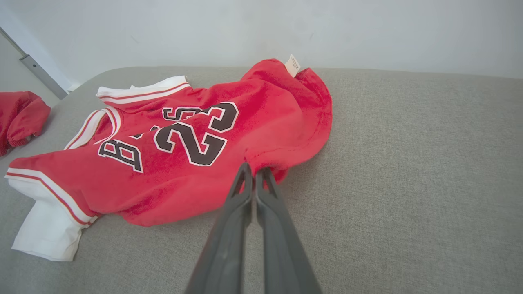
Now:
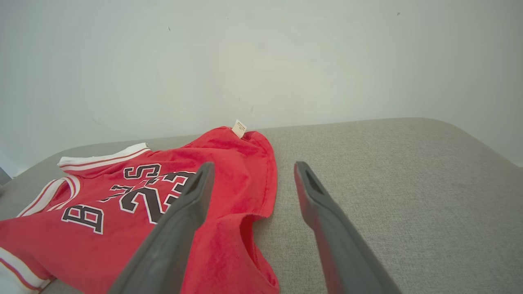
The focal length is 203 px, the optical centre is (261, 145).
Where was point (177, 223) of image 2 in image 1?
on the gripper
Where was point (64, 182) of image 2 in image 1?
[105, 114]
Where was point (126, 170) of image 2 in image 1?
[165, 111]
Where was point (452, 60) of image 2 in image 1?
out of view
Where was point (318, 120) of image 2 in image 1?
[395, 63]
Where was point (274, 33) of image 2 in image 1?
out of view
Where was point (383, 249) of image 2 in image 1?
[467, 276]
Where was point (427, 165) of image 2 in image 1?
out of view
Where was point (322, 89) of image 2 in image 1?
[415, 19]
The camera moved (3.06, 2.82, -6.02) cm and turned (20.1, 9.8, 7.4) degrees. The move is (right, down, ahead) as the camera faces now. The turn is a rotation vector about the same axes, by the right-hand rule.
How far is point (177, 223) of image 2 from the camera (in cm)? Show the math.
Match in image 1: it moves with the camera, so can't triangulate
Depth by eye: about 7.3 cm
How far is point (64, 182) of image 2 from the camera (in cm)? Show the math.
Match in image 1: (105, 114)
Lens distortion: too large to triangulate
Depth by eye: about 32.6 cm
